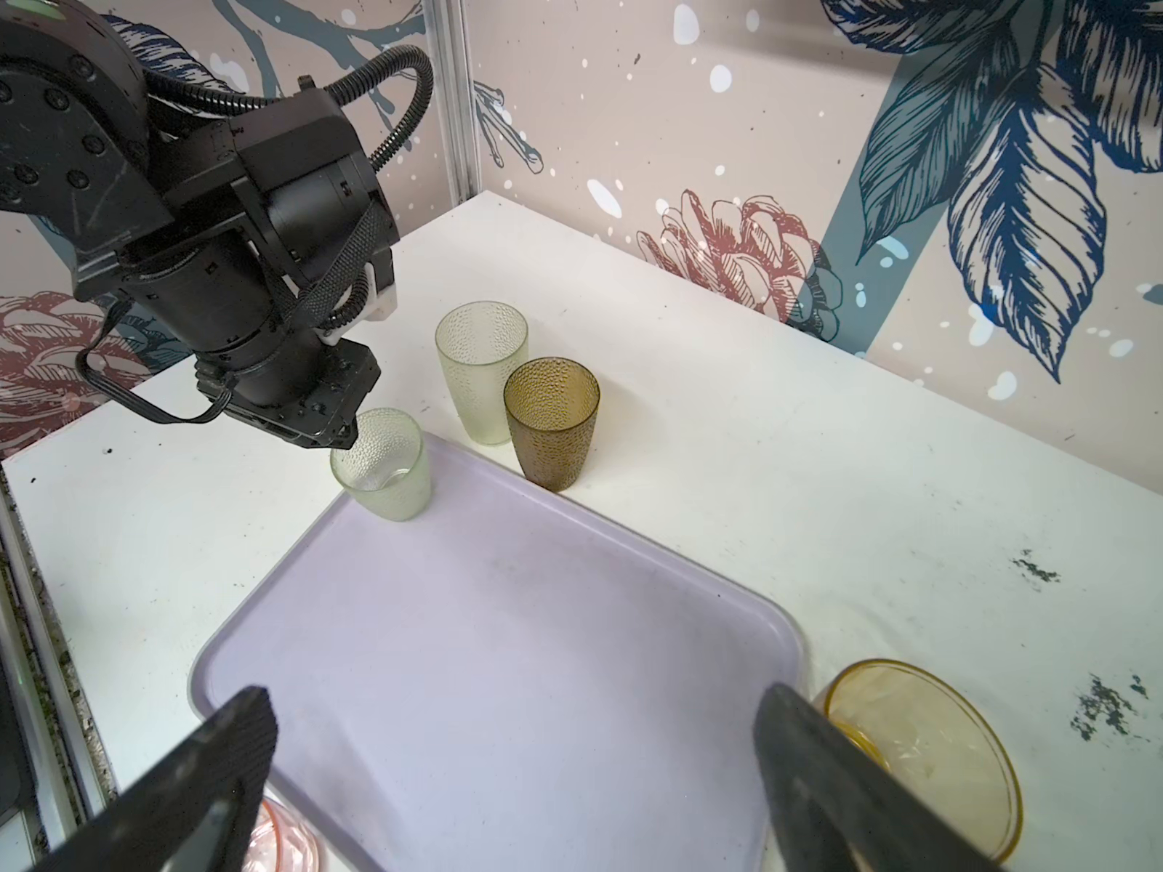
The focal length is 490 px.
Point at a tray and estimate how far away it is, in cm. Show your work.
Location: (514, 676)
Edge pixels: (259, 584), (764, 836)
Size in the image = √((764 - 259)² + (836 - 584)²) = 564 px
True size ≈ 38.9 cm
Depth = focal length · true size / size in the image = 490 · 38.9 / 564 = 33.8 cm
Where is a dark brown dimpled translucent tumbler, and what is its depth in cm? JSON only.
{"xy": [553, 389], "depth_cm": 43.1}
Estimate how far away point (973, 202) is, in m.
0.418
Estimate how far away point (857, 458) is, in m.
0.451
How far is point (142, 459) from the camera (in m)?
0.500
